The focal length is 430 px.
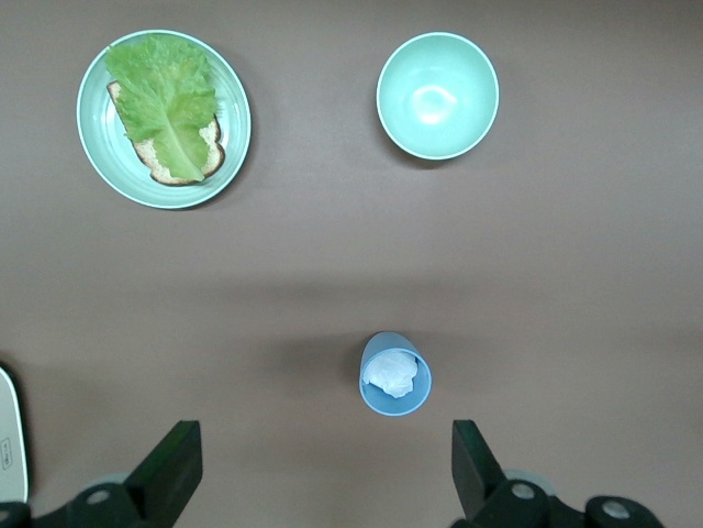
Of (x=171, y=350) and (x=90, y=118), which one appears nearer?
(x=90, y=118)

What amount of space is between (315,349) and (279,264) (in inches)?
4.82

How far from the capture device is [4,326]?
55.3cm

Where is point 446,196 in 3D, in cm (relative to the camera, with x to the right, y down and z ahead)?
(11.6, -9.2, 54.2)

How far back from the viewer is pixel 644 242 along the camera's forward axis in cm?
55.5

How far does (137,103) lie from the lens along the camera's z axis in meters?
0.488

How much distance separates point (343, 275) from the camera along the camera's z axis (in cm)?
55.4

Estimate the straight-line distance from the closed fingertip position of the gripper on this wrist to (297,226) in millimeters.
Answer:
402

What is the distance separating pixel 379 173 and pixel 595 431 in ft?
1.538

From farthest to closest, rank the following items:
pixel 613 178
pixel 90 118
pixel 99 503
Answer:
pixel 613 178, pixel 90 118, pixel 99 503

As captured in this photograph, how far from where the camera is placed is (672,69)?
20.64 inches

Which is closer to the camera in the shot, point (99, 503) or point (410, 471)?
point (99, 503)

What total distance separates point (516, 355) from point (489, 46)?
397 millimetres

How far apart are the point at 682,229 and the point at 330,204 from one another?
0.463 meters

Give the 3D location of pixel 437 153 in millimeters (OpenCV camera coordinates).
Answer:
(98, -137, 506)

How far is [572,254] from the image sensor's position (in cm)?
55.6

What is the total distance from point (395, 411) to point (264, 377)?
0.635 feet

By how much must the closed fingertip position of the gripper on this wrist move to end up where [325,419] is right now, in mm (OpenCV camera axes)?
(-30, 144, 418)

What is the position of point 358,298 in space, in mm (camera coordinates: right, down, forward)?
(5, 39, 559)

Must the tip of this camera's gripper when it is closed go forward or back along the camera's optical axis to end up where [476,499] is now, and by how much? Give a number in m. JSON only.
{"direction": "back", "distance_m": 0.046}

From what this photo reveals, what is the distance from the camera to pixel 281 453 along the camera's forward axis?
1.932ft

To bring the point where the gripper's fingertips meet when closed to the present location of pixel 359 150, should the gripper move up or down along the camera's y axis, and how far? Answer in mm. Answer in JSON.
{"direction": "up", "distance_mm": 210}

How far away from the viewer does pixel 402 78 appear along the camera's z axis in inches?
19.76

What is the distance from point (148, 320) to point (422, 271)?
364 millimetres

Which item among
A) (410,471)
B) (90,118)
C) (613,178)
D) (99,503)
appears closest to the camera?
(99,503)

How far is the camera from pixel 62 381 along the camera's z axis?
56.6cm
